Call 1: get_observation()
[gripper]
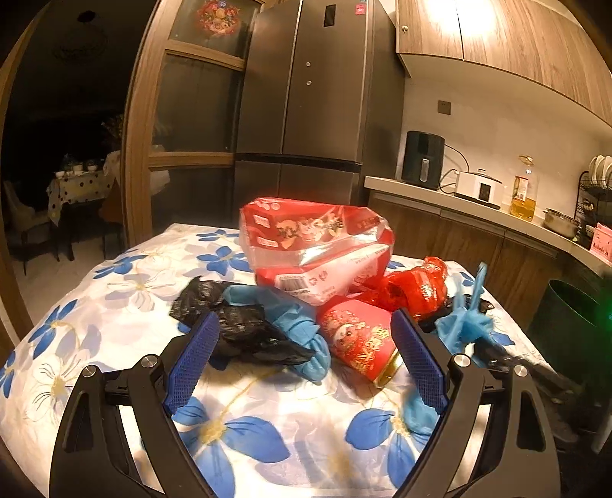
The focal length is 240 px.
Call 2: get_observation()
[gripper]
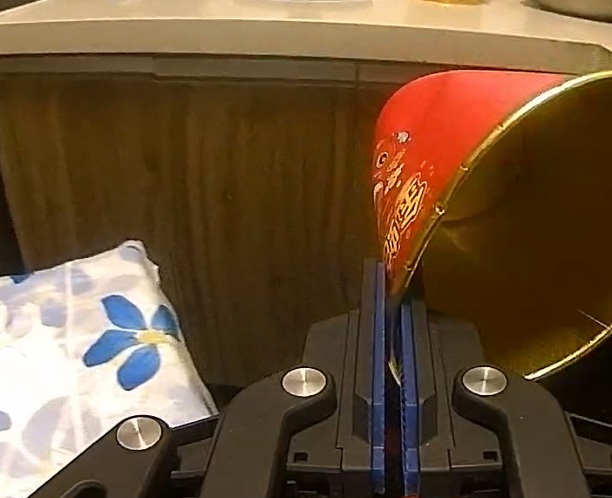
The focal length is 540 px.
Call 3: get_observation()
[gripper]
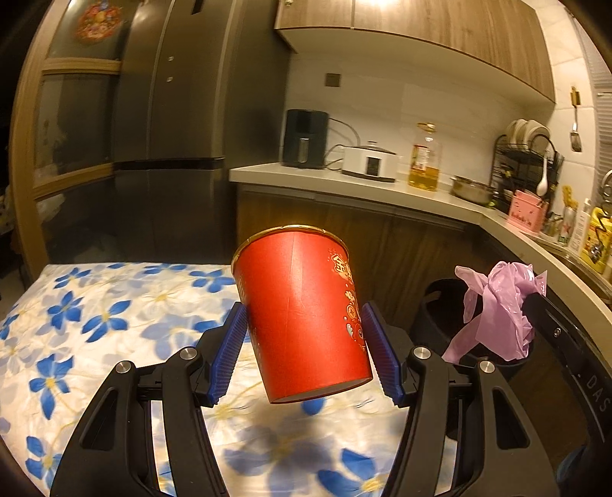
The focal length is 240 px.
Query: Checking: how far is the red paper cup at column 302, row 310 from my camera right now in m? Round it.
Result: 0.10
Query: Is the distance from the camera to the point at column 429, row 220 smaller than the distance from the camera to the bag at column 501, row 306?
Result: no
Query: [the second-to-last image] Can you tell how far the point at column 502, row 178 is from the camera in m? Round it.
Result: 0.16
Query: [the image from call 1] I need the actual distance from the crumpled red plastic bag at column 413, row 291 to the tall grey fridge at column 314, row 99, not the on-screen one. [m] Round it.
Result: 0.94
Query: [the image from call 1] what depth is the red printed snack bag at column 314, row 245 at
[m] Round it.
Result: 0.23
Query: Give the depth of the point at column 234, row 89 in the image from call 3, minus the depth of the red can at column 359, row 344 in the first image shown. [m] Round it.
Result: 0.54
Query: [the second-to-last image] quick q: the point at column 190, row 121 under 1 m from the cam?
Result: yes
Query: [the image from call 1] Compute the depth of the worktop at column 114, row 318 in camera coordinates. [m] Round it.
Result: 0.19
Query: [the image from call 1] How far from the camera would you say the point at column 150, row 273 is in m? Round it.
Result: 0.29
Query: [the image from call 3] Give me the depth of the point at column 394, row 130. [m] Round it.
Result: 1.14
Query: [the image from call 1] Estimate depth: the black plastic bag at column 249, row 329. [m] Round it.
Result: 0.16
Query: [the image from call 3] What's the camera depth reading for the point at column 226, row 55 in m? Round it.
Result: 0.59
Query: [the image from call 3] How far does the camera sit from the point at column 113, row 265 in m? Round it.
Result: 0.42
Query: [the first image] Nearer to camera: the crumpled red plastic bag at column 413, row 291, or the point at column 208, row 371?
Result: point at column 208, row 371
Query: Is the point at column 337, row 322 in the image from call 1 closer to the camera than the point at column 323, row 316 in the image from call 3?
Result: no
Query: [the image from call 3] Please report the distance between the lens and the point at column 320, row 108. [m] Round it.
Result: 1.19
